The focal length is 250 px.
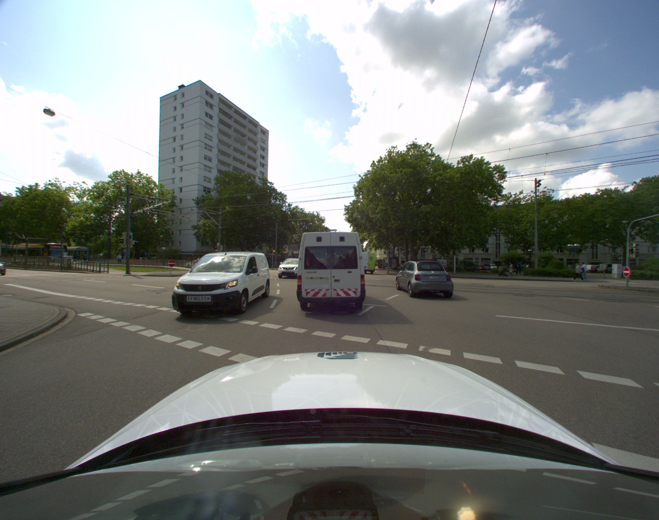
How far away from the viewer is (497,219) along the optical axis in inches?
2146

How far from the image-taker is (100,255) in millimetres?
78052

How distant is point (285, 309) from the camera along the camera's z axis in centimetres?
740

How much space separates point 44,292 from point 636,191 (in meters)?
81.6

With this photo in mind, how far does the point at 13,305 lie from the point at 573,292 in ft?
72.1

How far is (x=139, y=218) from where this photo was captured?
2096 inches

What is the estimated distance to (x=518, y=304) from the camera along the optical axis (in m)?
8.45

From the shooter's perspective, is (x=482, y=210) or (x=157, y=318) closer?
(x=157, y=318)

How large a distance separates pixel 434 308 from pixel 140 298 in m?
11.1

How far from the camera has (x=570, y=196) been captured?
49.9 meters

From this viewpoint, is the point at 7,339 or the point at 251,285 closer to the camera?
the point at 7,339

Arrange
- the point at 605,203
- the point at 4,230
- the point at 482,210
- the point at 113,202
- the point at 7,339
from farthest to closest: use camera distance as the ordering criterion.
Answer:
1. the point at 4,230
2. the point at 113,202
3. the point at 605,203
4. the point at 482,210
5. the point at 7,339

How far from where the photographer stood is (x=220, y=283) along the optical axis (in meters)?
6.72

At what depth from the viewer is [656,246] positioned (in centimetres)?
6116

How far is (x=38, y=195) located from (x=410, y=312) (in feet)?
263

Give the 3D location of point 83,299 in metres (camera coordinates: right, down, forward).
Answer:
(-9.87, 1.59, 9.70)

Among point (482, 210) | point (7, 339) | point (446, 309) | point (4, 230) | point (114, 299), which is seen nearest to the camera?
point (7, 339)

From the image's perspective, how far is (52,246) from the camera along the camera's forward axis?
35.9 meters

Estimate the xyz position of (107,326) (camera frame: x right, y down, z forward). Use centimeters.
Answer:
(-524, 154, 570)

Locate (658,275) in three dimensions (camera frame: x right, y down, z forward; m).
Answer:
(32.49, 1.68, 24.68)

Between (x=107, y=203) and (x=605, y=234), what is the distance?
110 m

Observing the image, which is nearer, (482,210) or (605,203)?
(482,210)

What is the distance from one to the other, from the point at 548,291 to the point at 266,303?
13.6 meters
